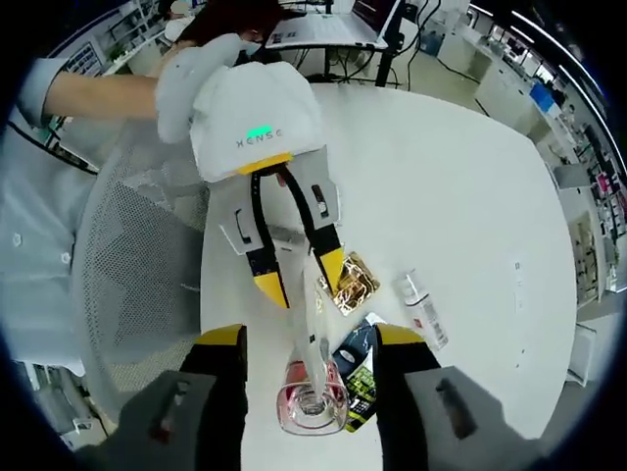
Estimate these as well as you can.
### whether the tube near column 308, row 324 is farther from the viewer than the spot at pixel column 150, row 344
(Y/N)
N

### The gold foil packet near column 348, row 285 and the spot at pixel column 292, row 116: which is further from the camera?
gold foil packet near column 348, row 285

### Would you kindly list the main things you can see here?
I can see a white gripper device, a gloved hand, a laptop, a mesh-backed chair, a clear container, a shiny gold packet, a whitish tube or bottle, and a dark packet with yellow-green parts.

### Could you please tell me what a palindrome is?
A palindrome is a word or phrase that reads the same forwards and backwards, such as "level".

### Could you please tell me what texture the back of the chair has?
A fine mesh with small holes.

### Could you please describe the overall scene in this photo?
A person wearing pale gloves is holding a white gripper device over a white table with a few small items on it. Black fingers with yellow tips come in from the bottom edge of the view. The background looks like a lab or workshop, with a laptop, cables and cluttered benches.

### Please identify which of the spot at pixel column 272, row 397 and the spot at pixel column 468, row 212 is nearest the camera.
spot at pixel column 272, row 397

